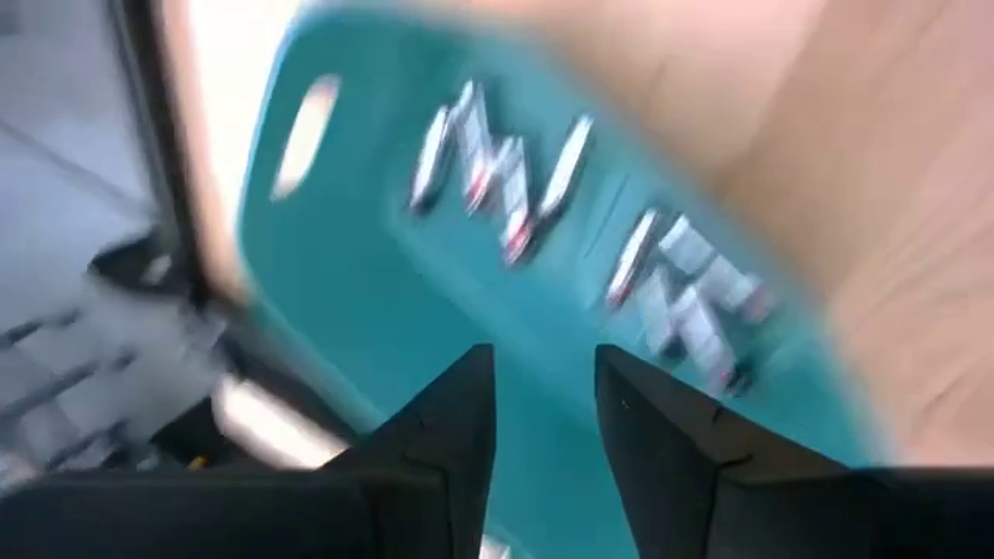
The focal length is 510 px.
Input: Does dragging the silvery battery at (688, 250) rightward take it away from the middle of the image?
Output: Yes.
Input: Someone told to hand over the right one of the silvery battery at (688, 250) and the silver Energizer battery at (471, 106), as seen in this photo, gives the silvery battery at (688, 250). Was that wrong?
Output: No.
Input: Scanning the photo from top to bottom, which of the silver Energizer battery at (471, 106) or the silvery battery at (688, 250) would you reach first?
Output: The silver Energizer battery.
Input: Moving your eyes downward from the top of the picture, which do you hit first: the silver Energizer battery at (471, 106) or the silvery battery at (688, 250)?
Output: The silver Energizer battery.
